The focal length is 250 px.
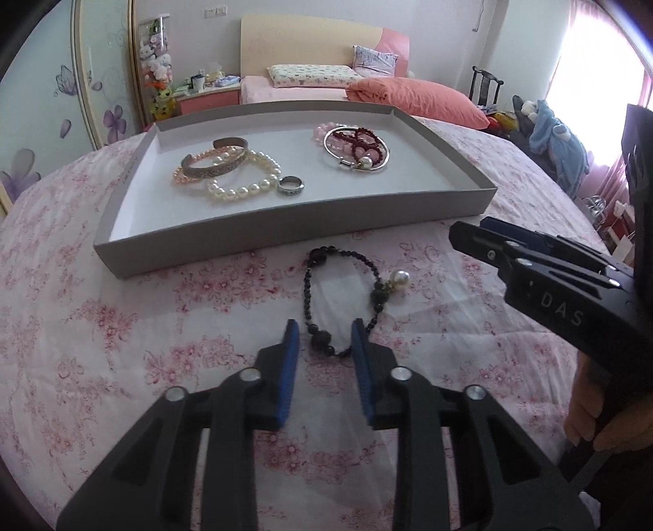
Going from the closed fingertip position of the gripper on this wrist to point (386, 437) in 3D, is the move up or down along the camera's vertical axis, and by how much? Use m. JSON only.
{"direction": "down", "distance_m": 0.049}

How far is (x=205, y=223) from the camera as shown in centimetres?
12.3

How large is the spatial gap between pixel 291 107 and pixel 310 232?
0.209m

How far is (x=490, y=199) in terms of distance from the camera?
0.197 meters

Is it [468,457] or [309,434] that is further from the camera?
[309,434]

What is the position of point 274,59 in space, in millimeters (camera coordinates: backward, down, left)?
(-1433, -1619, 400)

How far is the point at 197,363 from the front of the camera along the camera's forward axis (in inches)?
4.36

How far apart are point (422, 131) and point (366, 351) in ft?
0.953

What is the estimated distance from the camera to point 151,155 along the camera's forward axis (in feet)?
0.678

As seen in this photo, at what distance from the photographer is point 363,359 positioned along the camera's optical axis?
0.088 meters

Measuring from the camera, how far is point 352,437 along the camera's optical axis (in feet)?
0.324

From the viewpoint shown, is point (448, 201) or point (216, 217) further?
point (448, 201)

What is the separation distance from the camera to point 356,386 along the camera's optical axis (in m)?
0.115

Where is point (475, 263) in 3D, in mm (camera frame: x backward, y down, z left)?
(-176, -2, -120)

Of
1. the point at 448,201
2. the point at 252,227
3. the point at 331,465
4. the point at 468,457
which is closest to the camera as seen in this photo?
the point at 468,457

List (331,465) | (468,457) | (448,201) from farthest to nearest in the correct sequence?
(448,201)
(331,465)
(468,457)

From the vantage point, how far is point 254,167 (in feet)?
0.698

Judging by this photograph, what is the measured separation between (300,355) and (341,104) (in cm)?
30.7

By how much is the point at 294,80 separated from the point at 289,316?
174.3cm

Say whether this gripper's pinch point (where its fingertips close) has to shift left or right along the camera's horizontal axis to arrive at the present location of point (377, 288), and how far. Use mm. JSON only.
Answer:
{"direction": "right", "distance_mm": 31}

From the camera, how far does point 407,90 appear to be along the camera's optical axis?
3.080ft

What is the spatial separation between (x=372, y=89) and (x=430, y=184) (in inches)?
44.84

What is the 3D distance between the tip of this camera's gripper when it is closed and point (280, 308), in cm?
2.8

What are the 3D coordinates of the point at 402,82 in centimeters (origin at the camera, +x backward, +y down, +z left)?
(-99.4, -94.9, -39.8)

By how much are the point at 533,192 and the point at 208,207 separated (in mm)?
456

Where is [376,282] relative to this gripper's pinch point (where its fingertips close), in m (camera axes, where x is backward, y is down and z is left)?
(-0.017, -0.025, -0.031)

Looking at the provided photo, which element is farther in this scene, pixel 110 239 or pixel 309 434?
pixel 110 239
